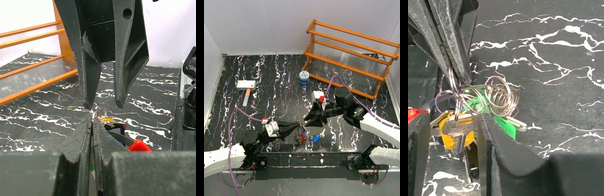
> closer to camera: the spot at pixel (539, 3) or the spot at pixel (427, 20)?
The spot at pixel (427, 20)
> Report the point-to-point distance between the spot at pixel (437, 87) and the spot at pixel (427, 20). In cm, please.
23.3 cm
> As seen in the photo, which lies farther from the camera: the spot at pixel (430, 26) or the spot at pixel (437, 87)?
The spot at pixel (437, 87)
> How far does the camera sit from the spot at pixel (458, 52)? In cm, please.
15.3 cm
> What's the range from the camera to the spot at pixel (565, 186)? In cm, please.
3.4 cm
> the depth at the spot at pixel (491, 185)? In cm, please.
8.0 cm
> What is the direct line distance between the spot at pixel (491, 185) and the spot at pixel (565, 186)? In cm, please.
5.0 cm
